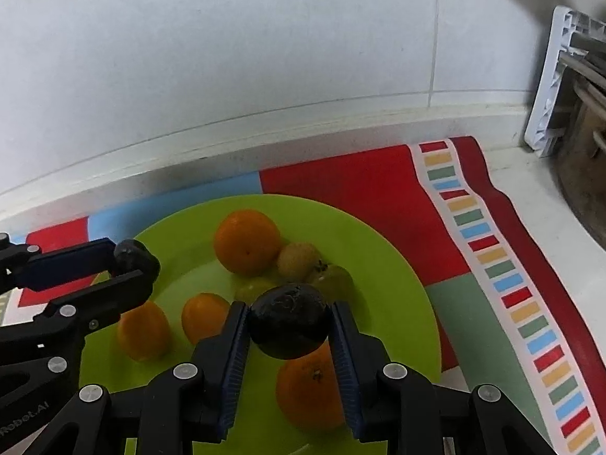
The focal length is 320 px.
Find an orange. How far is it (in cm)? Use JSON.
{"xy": [247, 240], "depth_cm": 18.4}
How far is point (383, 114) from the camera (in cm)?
24.7
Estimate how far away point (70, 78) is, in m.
0.179
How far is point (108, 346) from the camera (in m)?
0.166
